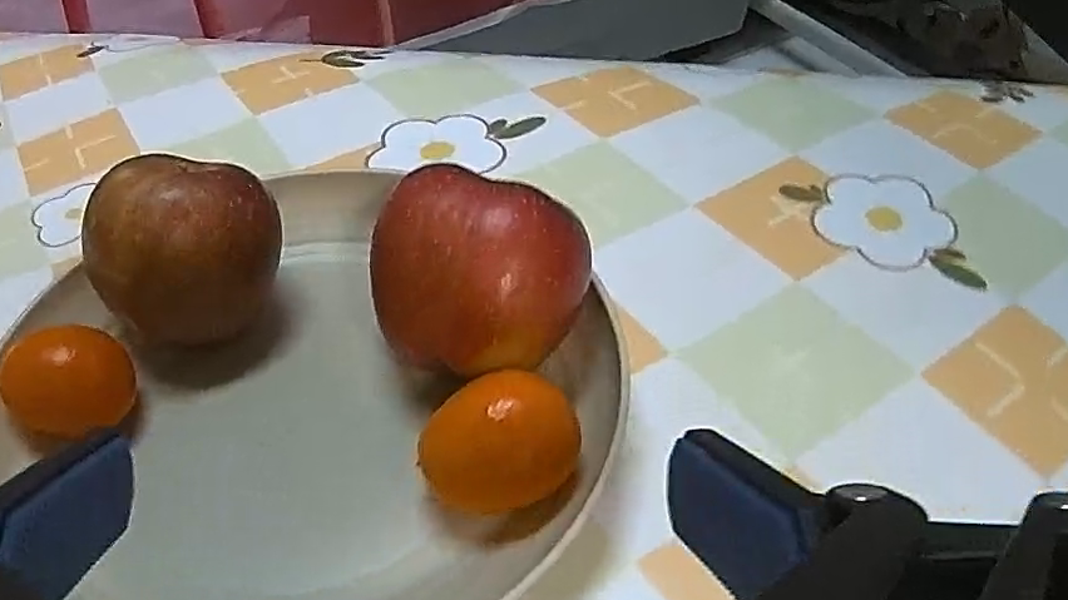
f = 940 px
Would a right-to-left scan of this photo reach the red apple @ 480,268 before the brownish apple @ 183,249? Answer: Yes.
Say someone nudges the beige plate @ 277,512 straight toward the middle of the picture. Would it slide right or left? Answer: Right.
A person faces the camera. To push the brownish apple @ 183,249 toward the red apple @ 480,268, which way should they slide it, their left or right? Answer: Left.
